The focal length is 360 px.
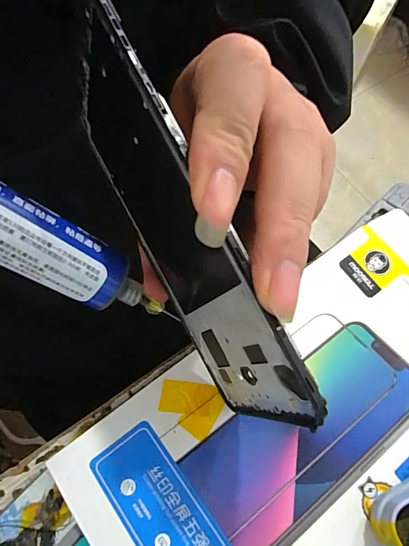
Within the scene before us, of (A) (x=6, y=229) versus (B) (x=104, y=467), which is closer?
(A) (x=6, y=229)

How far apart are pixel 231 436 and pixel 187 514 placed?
0.123 feet

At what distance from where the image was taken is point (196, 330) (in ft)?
0.531

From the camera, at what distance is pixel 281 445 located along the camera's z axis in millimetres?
157

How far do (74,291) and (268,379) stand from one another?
78 mm

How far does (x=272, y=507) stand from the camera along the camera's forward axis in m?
0.147

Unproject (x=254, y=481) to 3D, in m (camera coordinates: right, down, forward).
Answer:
(0.022, 0.095, 0.151)

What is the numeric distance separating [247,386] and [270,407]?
1.4 centimetres

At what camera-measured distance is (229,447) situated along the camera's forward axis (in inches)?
6.18

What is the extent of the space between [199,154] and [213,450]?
0.414 feet

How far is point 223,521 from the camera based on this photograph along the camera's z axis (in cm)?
14.4

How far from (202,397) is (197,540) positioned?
0.059 meters

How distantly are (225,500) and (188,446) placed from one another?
0.091 feet

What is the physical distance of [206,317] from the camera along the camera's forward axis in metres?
0.145

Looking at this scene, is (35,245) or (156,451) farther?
(156,451)

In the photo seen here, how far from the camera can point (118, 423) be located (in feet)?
0.528

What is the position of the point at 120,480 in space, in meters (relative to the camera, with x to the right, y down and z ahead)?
(-0.037, 0.093, 0.149)

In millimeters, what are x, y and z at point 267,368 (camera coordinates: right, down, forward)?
(22, 34, 119)

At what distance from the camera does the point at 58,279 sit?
0.128 meters

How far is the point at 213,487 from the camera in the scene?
149mm
